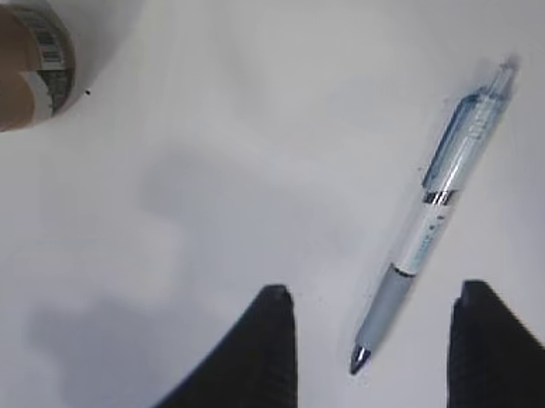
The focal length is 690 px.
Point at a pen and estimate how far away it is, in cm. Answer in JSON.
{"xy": [478, 111], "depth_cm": 26.9}
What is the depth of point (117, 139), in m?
0.33
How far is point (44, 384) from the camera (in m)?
0.37
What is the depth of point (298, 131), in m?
0.30
